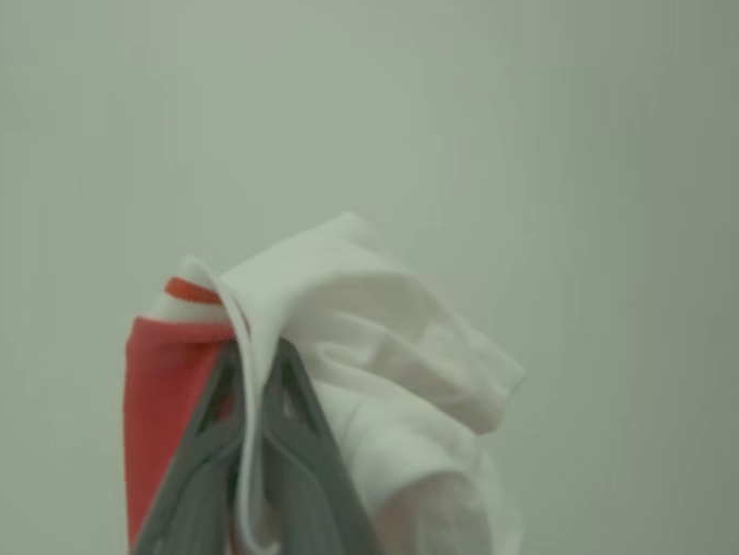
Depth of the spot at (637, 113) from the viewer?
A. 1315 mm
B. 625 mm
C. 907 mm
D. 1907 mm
B. 625 mm
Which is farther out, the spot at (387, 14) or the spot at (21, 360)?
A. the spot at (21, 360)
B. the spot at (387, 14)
B. the spot at (387, 14)
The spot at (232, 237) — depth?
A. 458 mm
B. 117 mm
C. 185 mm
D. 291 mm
A. 458 mm
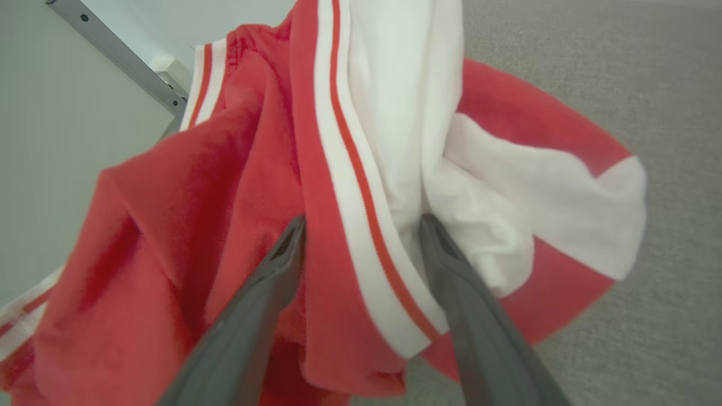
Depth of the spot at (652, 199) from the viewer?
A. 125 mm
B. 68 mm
A. 125 mm
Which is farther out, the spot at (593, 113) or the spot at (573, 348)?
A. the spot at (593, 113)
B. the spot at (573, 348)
A. the spot at (593, 113)
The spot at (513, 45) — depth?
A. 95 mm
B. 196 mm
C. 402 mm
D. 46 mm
B. 196 mm
